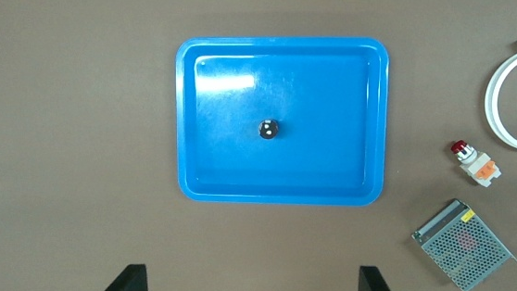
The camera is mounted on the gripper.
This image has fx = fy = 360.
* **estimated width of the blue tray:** 33.2 cm.
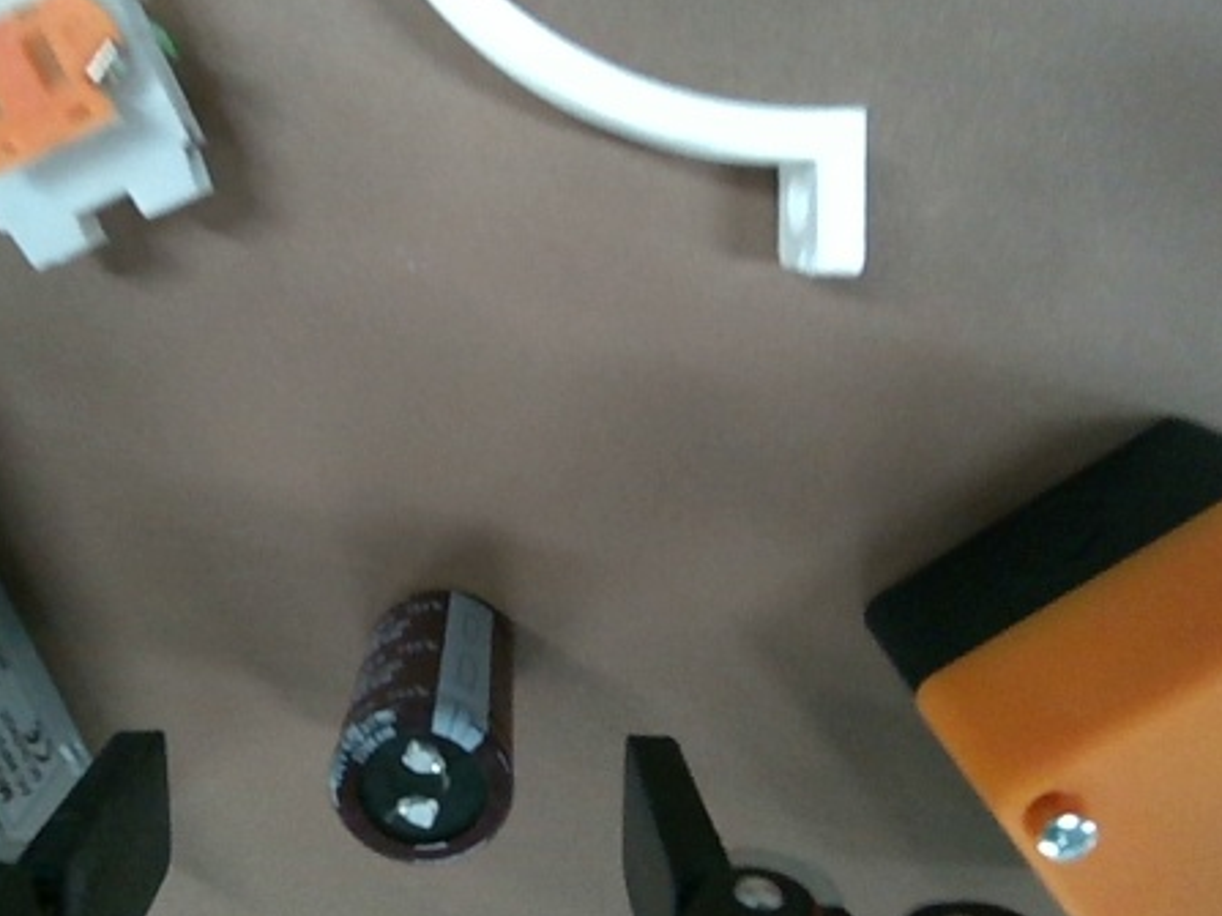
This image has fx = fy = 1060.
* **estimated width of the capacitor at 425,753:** 2.6 cm.
